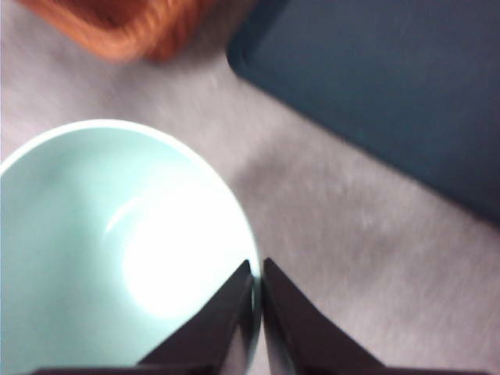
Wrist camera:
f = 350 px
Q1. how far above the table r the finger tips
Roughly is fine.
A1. 12 cm

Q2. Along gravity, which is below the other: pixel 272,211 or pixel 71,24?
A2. Pixel 272,211

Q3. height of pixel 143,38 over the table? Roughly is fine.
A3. 6 cm

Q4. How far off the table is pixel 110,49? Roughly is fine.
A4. 6 cm

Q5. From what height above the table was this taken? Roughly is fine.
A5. 24 cm

